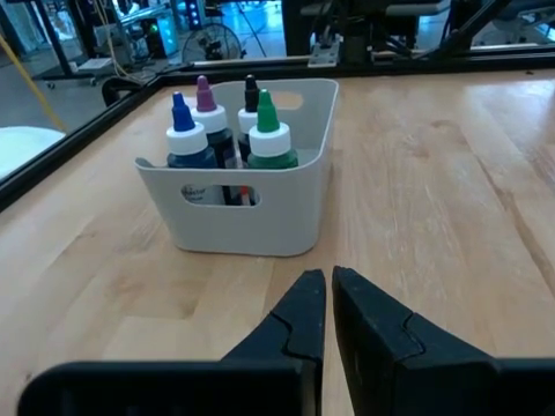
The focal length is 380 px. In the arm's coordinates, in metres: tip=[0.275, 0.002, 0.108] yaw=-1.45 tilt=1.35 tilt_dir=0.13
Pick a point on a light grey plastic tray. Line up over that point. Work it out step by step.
Light grey plastic tray: pixel (272, 229)
Spot straight below the gripper: below the picture
Error right in the picture ≈ -0.028 m
Error up in the picture ≈ 0.140 m
Picture right, in the arm's axes = (cos(yaw), sin(yaw)) = (cos(-1.45), sin(-1.45)) = (0.121, -0.993)
Picture up, in the arm's axes = (-sin(yaw), cos(yaw)) = (0.993, 0.121)
Move = error right × picture right + error up × picture up = -0.028 × (0.121, -0.993) + 0.140 × (0.993, 0.121) = (0.136, 0.045) m
Target = tip + move = (0.275, 0.002) + (0.136, 0.045) = (0.411, 0.047) m
Length of the move = √(0.136² + 0.045²) = 0.143 m
Already lined up (within 0.02 m)? 0.143 ≥ 0.02, so no
